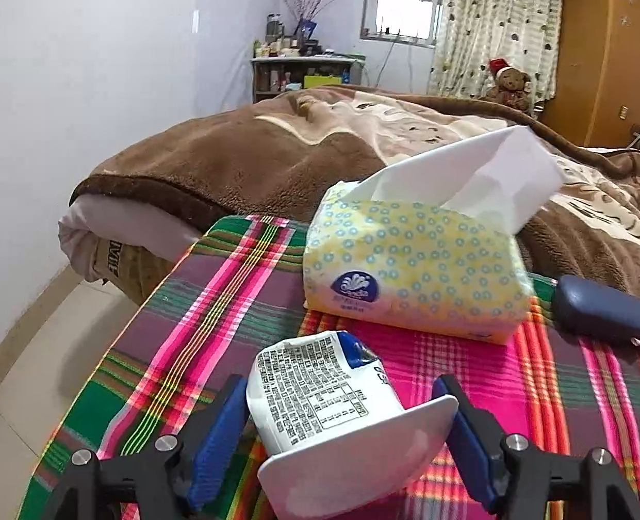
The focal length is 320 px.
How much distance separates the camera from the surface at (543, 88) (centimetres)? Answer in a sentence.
I'd estimate 166 cm.
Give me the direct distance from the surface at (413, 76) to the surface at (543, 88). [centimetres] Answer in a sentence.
It's about 100 cm.
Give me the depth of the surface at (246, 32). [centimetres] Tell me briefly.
168 cm from the camera.
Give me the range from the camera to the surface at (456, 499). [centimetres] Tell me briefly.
Close to 10 cm.
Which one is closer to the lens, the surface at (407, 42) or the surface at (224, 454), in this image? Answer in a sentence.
The surface at (224, 454) is nearer.
